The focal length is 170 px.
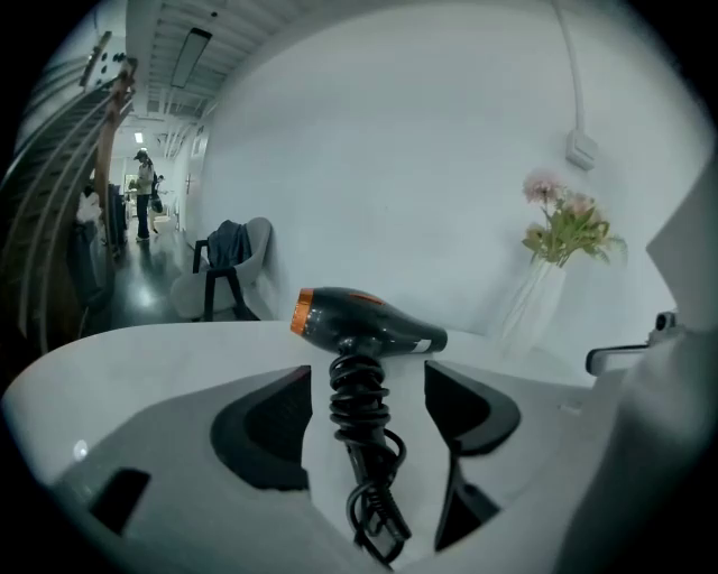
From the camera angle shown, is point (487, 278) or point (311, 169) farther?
point (311, 169)

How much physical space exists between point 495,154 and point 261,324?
26.86 inches

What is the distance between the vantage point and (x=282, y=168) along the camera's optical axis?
692mm

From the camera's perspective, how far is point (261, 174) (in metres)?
0.773

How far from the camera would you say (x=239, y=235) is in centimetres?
81.5

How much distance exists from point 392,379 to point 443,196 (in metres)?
0.479

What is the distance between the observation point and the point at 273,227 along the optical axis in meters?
0.801

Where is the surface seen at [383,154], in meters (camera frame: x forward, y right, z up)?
(0.471, 0.068, 0.430)

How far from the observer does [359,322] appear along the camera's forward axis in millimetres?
185

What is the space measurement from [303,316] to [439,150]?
0.560m

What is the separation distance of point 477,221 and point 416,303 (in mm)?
308

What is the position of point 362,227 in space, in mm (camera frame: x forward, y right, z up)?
(569, 3, 203)

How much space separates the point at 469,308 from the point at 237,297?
910 mm

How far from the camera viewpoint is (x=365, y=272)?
1.990 ft

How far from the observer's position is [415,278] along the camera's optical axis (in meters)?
0.524

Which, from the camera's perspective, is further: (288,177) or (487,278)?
(288,177)

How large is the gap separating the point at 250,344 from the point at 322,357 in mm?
105

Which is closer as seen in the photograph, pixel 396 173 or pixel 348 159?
pixel 396 173

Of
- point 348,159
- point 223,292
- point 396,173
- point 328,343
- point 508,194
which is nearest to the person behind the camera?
point 328,343

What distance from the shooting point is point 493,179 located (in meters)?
0.348

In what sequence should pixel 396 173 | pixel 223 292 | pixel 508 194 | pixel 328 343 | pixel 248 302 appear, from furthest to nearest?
pixel 248 302
pixel 223 292
pixel 396 173
pixel 508 194
pixel 328 343

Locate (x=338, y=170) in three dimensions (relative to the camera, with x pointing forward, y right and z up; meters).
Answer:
(0.561, -0.090, 0.429)

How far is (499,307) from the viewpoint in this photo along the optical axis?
16.40 inches
